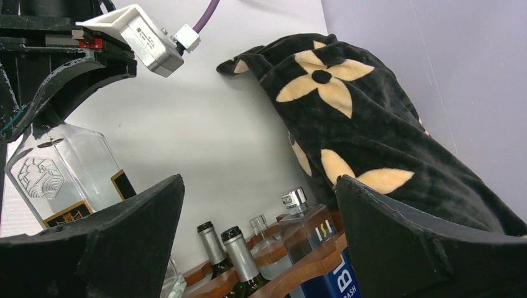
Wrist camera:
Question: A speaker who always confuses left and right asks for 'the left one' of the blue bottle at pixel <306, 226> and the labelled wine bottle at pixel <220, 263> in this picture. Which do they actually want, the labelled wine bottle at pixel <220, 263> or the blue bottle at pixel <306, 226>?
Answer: the blue bottle

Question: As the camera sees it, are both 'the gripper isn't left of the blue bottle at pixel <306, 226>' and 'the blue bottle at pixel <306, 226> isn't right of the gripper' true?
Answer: no

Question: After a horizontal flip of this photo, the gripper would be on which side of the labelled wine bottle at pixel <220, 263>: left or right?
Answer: left

